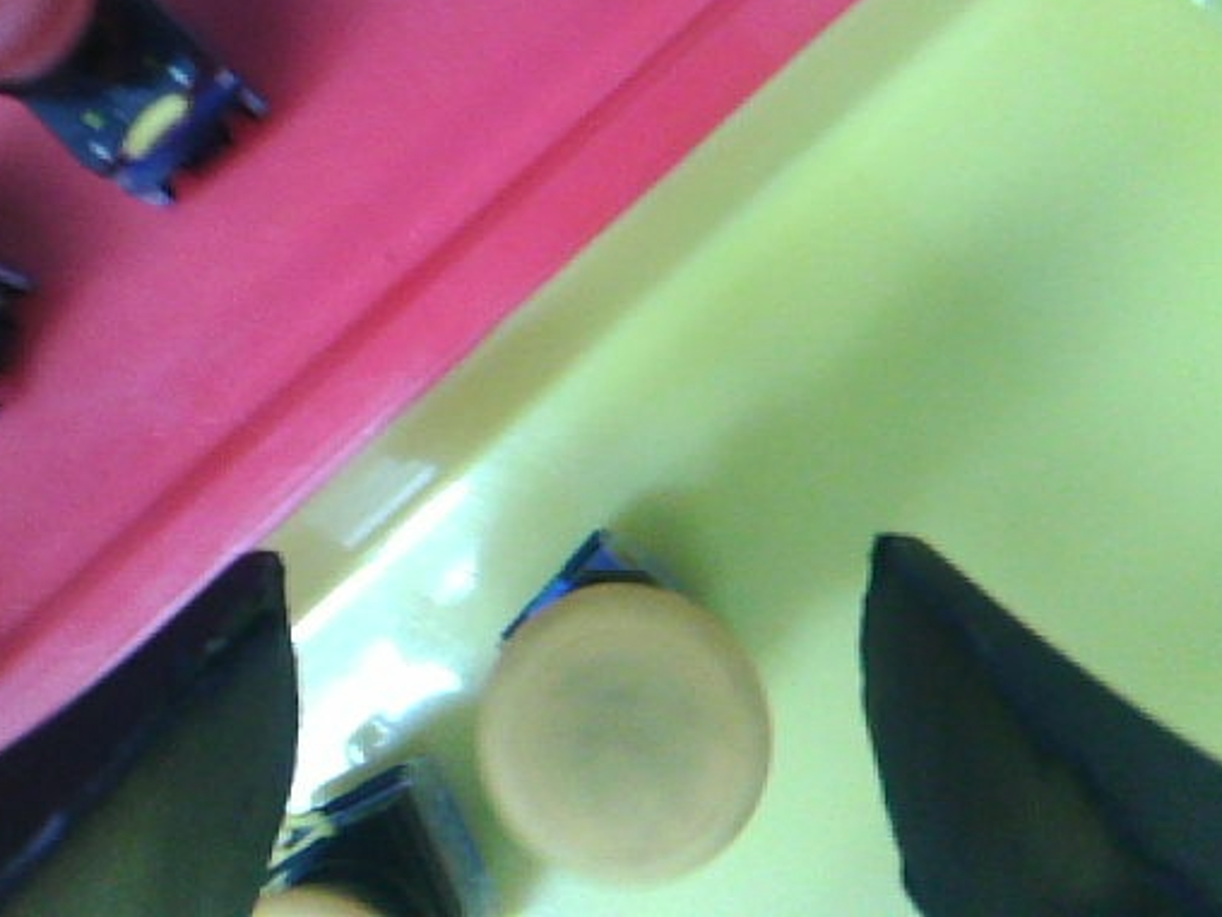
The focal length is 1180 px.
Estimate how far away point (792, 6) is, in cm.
21.0
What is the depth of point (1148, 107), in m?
0.23
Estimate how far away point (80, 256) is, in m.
0.24
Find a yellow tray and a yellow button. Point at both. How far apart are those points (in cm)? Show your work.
Yellow tray: at (1013, 292), depth ≈ 22.9 cm
Yellow button: at (621, 732), depth ≈ 15.4 cm
Gap across the image ≈ 9.8 cm
Depth gap = 22.9 − 15.4 = 7.5 cm
Total distance = √(gap across the image² + depth gap²) = √(9.8² + 7.5²) = 12.3 cm
